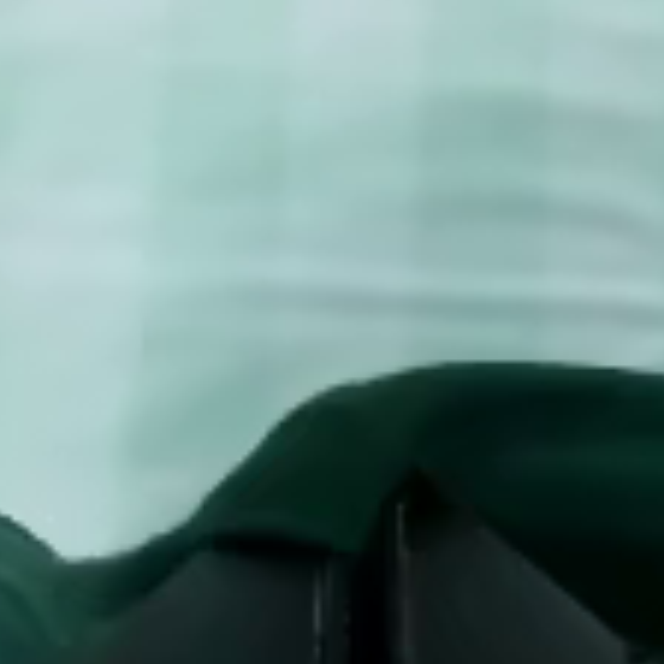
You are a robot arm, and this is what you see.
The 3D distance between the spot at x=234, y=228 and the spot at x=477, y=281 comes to 7.2 cm.
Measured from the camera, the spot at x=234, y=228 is 40.5 cm away.
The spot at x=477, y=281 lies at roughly 41.4 cm from the camera.
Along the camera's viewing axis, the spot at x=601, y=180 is 42.0 cm out.
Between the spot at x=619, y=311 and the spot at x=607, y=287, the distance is 0.8 cm.
